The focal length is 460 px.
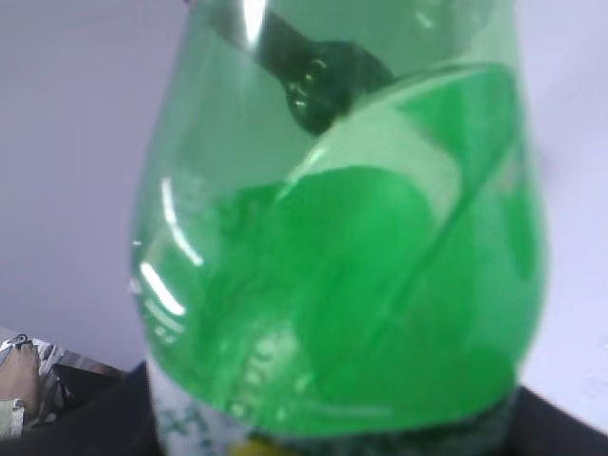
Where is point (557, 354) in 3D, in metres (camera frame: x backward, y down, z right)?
(-0.211, 0.063, 0.112)

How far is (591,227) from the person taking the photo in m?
0.230

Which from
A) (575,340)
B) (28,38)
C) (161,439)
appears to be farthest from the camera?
(28,38)

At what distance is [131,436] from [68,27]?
0.393 meters

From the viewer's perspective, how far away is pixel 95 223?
0.463 meters

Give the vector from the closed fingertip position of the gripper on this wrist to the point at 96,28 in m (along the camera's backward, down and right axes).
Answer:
(-0.257, -0.181, -0.171)

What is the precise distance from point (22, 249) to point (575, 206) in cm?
48.4

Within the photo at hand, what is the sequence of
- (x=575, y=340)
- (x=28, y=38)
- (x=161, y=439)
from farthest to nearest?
1. (x=28, y=38)
2. (x=575, y=340)
3. (x=161, y=439)

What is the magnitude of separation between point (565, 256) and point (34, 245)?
46.7cm

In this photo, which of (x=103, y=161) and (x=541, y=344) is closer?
(x=541, y=344)

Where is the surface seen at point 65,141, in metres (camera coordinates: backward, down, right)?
(-0.419, -0.066, -0.215)

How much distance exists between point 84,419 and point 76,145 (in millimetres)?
403

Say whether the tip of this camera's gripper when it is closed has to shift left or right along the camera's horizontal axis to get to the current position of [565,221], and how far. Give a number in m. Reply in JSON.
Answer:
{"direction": "right", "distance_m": 0.132}

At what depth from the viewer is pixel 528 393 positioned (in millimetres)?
78

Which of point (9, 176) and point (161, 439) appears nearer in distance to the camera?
point (161, 439)

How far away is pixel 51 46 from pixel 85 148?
0.089 m

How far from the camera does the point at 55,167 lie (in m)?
0.430

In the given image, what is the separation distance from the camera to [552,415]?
72 mm

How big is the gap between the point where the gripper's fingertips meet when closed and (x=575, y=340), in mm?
147

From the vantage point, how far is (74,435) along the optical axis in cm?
6.4

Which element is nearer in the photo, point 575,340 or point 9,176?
point 575,340

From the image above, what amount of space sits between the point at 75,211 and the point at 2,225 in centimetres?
7.3

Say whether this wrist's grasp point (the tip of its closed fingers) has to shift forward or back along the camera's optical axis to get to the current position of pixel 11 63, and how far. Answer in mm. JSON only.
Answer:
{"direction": "forward", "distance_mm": 259}

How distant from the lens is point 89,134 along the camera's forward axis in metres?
0.418

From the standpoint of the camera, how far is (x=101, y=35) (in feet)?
1.247

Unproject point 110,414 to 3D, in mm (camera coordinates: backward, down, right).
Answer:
(-71, 30, -29)

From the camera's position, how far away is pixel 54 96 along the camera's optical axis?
0.398 m
